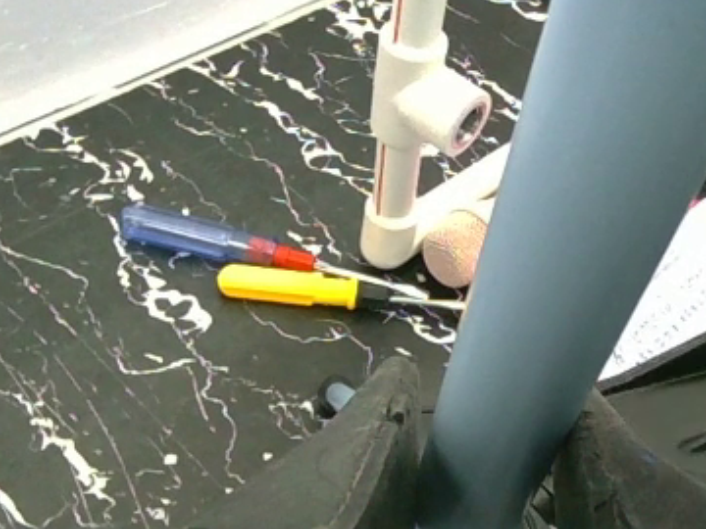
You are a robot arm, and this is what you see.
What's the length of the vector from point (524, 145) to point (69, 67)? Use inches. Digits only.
23.7
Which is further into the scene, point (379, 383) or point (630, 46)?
point (379, 383)
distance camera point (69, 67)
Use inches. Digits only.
24.8
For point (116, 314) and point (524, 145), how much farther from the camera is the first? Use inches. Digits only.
17.2
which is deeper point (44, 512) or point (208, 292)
point (208, 292)
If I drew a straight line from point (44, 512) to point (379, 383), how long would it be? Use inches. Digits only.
14.1
